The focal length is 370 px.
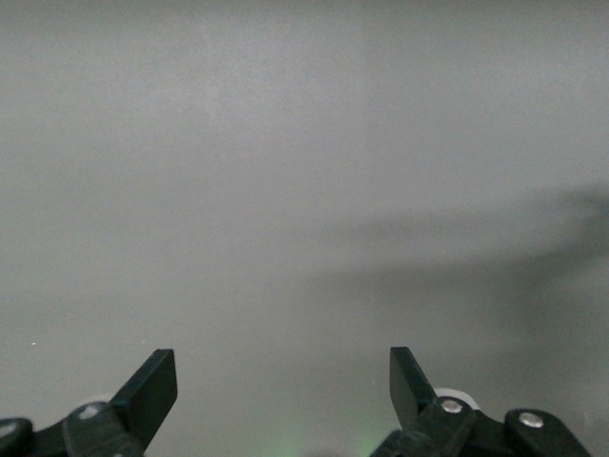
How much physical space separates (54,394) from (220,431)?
295 mm

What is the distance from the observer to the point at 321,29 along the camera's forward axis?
0.490 m

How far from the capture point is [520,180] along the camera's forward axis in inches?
20.91

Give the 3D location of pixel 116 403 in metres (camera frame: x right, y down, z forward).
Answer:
(-0.060, 0.054, 0.115)

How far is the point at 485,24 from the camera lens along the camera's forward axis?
19.05 inches

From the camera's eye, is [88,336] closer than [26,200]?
No

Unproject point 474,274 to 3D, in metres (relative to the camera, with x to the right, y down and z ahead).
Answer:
(0.257, 0.065, 0.567)

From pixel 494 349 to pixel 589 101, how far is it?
15.42 inches

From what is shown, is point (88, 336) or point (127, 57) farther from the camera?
point (88, 336)

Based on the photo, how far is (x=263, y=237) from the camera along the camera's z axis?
561mm

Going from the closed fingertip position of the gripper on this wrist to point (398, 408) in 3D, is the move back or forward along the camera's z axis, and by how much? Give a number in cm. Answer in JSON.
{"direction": "back", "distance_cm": 2.8}

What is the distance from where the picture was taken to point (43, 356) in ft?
2.032

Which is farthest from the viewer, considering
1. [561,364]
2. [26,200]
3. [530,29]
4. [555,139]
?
[561,364]

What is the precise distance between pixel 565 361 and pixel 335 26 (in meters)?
0.629

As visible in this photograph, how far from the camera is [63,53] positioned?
505 millimetres

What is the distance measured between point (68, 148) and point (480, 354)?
28.08 inches

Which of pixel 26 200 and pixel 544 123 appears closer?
pixel 544 123

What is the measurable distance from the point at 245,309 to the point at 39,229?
0.341 m

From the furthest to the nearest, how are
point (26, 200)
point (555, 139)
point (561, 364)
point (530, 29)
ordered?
point (561, 364) → point (26, 200) → point (555, 139) → point (530, 29)

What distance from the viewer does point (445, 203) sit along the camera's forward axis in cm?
54.2

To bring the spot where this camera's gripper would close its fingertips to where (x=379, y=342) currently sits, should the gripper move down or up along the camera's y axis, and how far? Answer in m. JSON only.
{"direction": "down", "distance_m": 0.116}

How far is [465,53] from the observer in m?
0.493

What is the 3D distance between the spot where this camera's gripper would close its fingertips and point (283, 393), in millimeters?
508

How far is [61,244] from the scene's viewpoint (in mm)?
571

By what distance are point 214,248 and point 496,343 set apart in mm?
475

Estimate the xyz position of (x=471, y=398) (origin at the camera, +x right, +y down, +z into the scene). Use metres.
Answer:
(0.277, 0.280, 0.617)

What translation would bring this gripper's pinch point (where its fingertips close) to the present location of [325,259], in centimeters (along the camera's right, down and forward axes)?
(3.9, -2.1, 40.3)
